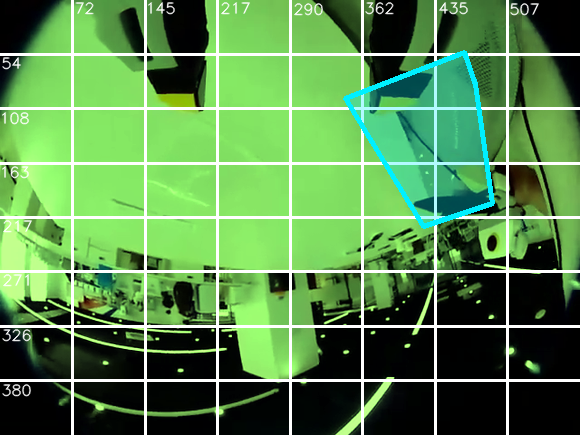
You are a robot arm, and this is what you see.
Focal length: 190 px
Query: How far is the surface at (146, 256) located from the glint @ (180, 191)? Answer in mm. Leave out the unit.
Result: 5101
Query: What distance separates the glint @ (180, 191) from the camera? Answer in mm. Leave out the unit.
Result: 377
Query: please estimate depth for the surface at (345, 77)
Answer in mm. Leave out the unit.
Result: 203
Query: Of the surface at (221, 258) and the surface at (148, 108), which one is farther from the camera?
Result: surface at (221, 258)
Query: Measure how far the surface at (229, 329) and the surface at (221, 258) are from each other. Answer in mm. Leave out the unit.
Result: 5994
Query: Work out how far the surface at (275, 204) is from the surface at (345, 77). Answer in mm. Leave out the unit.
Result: 344
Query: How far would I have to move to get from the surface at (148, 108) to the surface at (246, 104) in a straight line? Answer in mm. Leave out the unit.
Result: 146
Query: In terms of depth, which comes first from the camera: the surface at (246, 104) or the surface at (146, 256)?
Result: surface at (246, 104)
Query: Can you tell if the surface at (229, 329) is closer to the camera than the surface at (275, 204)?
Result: Nope.
